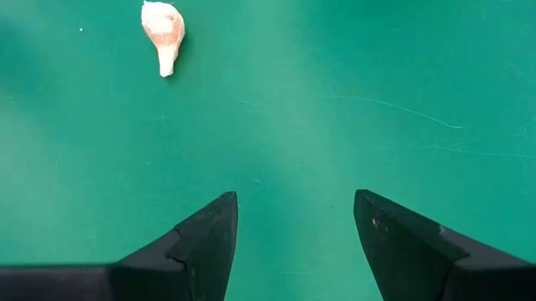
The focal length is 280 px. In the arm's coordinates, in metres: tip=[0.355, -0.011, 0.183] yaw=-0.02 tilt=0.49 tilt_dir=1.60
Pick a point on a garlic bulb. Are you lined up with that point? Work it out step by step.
Garlic bulb: pixel (162, 18)
Where the gripper would land: (278, 199)
Error right in the picture ~ -0.110 m
Error up in the picture ~ 0.169 m
Picture right, in the arm's axes = (cos(yaw), sin(yaw)) = (cos(-0.02), sin(-0.02)) = (1.000, -0.020)
Picture up, in the arm's axes = (-sin(yaw), cos(yaw)) = (0.020, 1.000)
Move = error right * picture right + error up * picture up = -0.110 * (1.000, -0.020) + 0.169 * (0.020, 1.000) = (-0.107, 0.171) m
Goal = tip + move = (0.355, -0.011) + (-0.107, 0.171) = (0.248, 0.160) m
Distance to move = sqrt((-0.107)**2 + 0.171**2) = 0.202 m
Lined up (within 0.02 m)? 0.202 >= 0.02, so no
